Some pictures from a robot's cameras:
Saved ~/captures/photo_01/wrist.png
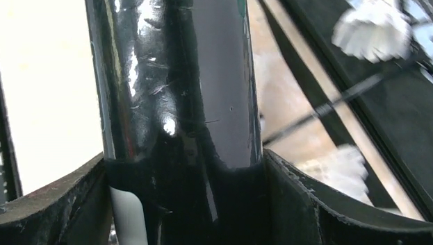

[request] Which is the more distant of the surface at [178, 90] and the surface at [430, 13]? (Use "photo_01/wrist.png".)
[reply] the surface at [430, 13]
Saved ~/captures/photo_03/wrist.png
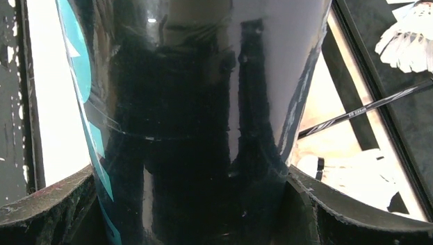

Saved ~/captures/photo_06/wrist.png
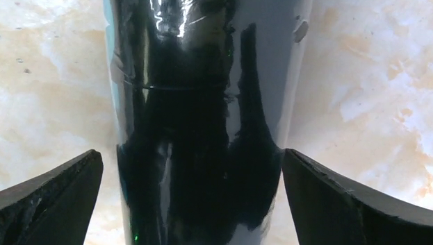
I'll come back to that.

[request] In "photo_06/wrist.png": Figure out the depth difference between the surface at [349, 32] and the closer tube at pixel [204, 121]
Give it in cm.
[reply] 4.1 cm
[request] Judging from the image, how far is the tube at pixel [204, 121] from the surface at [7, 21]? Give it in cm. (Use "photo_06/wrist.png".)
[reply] 9.8 cm
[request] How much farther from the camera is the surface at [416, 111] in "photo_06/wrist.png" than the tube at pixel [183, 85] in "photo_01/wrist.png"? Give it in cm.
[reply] 7.2 cm
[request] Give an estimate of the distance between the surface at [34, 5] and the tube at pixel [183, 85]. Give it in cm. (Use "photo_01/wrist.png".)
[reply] 36.0 cm
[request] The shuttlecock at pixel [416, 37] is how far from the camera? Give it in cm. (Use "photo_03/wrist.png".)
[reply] 31.4 cm
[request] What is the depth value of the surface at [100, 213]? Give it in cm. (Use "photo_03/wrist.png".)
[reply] 10.9 cm
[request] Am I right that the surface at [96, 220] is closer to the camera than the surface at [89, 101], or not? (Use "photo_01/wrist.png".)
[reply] yes
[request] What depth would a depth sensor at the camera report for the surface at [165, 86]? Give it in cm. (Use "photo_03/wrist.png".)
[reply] 6.2 cm
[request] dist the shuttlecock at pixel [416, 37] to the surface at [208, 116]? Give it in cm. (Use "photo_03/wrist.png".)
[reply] 33.3 cm
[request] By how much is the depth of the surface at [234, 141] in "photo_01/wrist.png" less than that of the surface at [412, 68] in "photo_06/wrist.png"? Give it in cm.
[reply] 5.2 cm
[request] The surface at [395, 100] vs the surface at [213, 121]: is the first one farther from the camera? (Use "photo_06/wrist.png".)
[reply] yes
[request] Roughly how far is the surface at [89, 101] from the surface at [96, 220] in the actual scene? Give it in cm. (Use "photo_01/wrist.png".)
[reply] 25.1 cm
